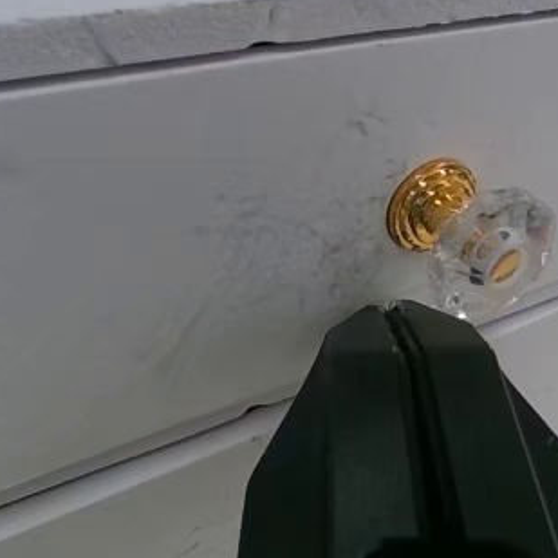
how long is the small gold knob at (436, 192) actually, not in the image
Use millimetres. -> 13 millimetres
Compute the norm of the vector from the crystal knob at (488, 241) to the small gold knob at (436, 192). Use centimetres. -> 0.9 centimetres
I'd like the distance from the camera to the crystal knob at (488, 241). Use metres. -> 0.091 metres
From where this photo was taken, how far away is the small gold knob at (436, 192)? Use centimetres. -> 9.1 centimetres
